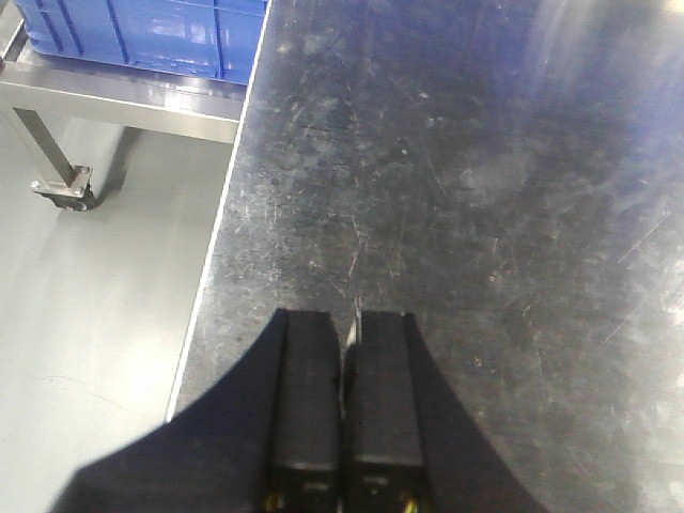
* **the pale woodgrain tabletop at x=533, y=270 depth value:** Not visible.
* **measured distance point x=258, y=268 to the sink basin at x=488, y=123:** Not in frame.
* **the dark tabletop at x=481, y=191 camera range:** 273 mm.
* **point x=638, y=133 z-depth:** 300 mm.
